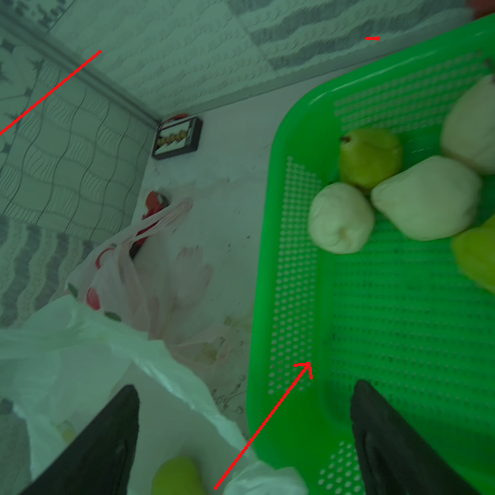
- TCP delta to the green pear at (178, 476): 8 cm to the left, 34 cm down, 14 cm forward
